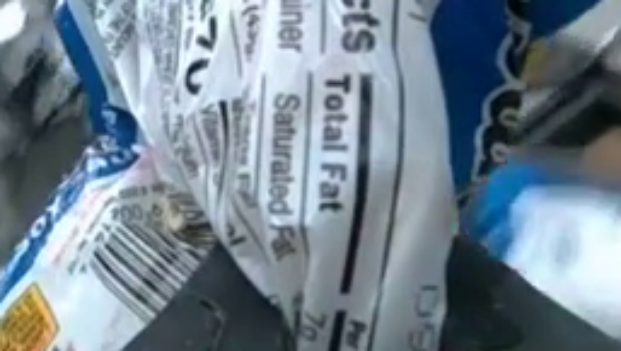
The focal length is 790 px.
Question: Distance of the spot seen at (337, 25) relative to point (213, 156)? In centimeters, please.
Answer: ~1.9 cm.

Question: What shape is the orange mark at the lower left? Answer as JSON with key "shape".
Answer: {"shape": "diamond"}

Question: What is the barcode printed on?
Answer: the white packet at the left

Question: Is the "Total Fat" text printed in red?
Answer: No, the "Total Fat" text is black.

